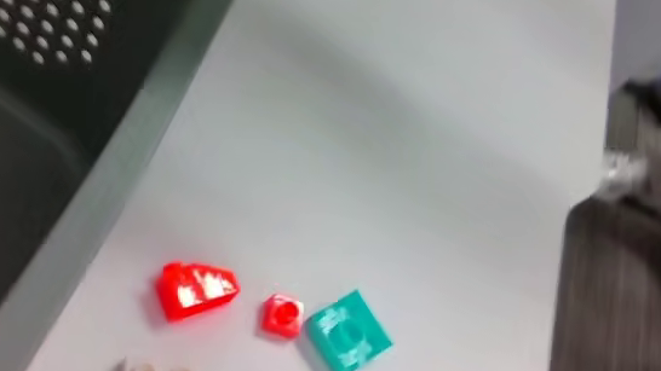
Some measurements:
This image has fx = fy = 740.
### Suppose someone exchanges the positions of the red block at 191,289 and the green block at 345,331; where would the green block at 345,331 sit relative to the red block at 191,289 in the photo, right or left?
left

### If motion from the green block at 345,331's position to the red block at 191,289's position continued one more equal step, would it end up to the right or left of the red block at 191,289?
left

